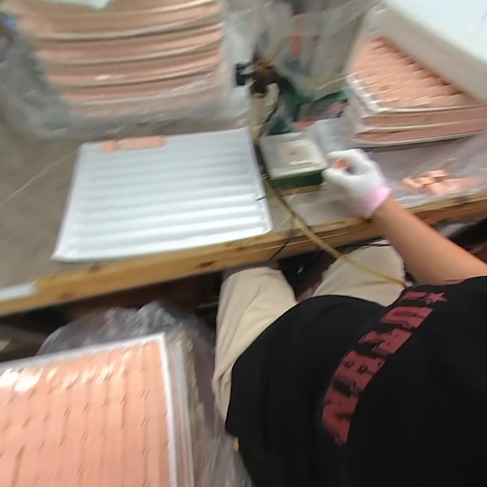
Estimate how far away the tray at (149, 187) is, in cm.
51.2
